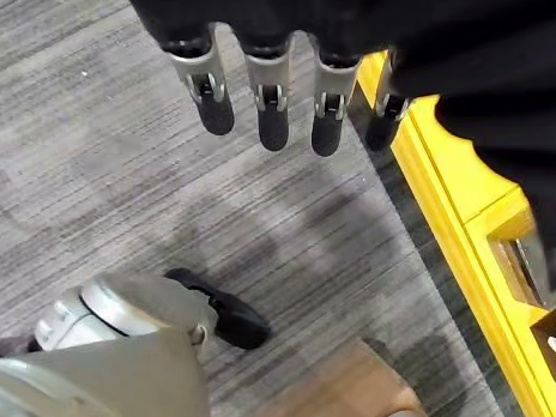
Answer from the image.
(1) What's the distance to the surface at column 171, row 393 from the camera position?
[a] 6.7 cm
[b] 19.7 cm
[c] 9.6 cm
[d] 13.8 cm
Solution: [b] 19.7 cm
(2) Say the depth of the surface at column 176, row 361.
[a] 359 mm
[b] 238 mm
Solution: [b] 238 mm
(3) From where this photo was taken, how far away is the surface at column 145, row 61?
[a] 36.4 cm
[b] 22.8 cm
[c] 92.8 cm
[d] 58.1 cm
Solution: [d] 58.1 cm
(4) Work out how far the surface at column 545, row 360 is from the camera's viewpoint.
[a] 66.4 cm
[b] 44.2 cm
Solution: [b] 44.2 cm
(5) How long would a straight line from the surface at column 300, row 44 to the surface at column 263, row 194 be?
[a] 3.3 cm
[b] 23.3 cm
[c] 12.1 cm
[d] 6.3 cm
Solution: [b] 23.3 cm
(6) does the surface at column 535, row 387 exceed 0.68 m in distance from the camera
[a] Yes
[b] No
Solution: [b] No
